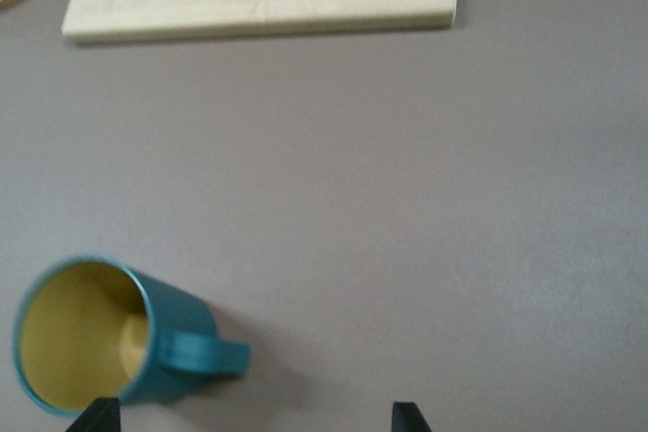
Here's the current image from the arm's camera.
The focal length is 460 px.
> If a tool sits on the right side of the cup in the camera's view and pushes it sideways, will the cup move away from the gripper?
yes
> Suppose the lens faces south horizontally: is the cup more to the west or east of the image centre?
east
